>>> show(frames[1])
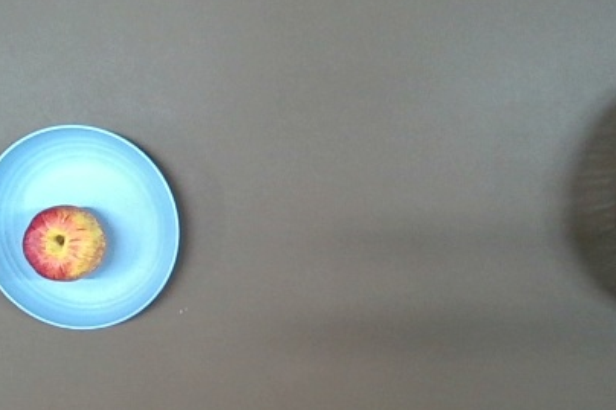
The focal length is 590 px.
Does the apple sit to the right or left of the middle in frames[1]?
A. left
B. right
A

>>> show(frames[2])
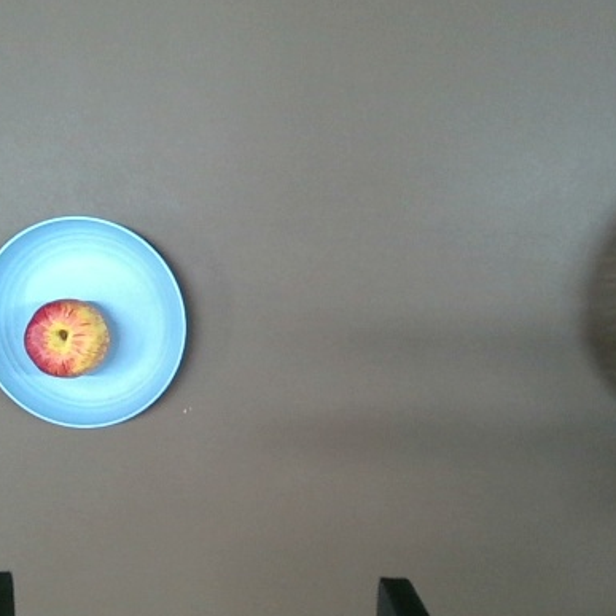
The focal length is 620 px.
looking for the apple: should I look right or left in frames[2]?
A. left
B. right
A

